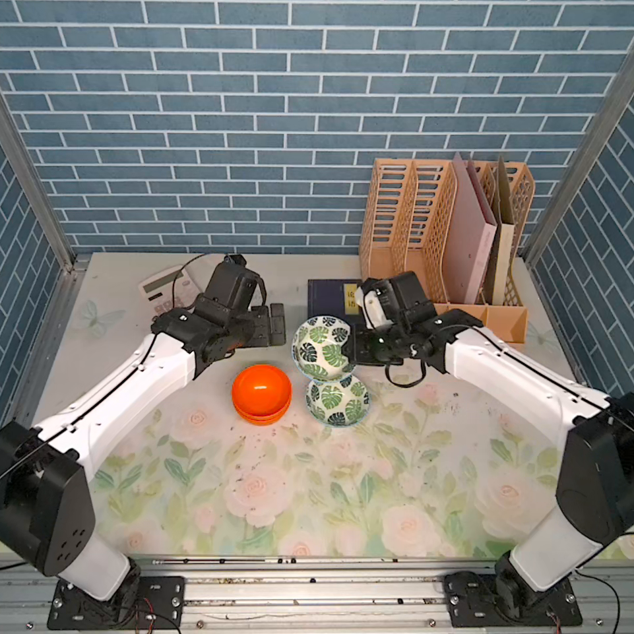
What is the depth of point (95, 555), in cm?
56.5
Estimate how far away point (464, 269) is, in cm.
99.2
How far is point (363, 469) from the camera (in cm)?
89.3
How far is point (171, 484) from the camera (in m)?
0.875
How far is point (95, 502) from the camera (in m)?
0.856
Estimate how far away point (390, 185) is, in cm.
109.8
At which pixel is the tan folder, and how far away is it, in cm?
(503, 264), 94.8 cm
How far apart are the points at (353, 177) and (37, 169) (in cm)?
69.8
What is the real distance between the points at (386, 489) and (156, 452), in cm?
43.0
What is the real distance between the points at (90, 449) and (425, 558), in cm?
61.9
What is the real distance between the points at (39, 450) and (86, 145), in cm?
77.3
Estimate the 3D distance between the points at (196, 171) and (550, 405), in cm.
83.5
